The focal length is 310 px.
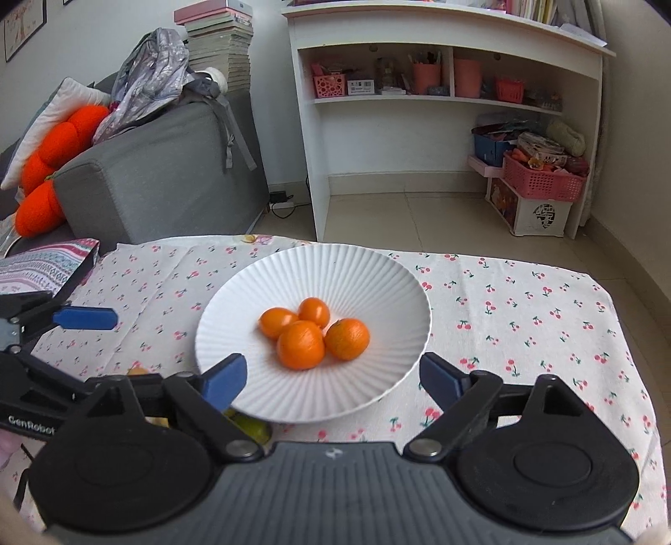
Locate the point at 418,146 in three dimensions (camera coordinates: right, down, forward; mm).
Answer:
(356, -575, 1174)

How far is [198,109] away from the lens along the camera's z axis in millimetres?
662

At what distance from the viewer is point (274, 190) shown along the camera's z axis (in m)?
1.269

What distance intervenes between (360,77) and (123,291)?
100.9 centimetres

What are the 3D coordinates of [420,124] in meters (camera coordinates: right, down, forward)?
(0.354, -0.651, 1.112)

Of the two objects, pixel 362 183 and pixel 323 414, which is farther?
pixel 362 183

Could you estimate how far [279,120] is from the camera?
1097mm

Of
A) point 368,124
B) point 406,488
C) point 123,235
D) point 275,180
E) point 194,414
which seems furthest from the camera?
point 275,180

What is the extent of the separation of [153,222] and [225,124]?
0.386m

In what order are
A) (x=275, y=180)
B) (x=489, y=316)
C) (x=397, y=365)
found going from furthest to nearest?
(x=275, y=180) > (x=489, y=316) > (x=397, y=365)

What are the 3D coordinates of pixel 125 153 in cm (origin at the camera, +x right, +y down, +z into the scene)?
(-37.8, -24.0, 43.9)

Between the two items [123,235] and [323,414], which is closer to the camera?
[323,414]

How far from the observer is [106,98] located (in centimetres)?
67.3

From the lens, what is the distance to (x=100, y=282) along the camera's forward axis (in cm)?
42.0

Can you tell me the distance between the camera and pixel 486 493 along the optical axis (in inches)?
1.60

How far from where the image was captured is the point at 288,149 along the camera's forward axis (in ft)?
3.852

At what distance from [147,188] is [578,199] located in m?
1.287

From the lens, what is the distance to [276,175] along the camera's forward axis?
4.097 ft

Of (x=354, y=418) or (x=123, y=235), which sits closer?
(x=354, y=418)

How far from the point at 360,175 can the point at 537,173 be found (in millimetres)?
724

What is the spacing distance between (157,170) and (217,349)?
18.92 inches

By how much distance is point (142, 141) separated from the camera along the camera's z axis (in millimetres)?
481

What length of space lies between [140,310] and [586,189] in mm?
1269
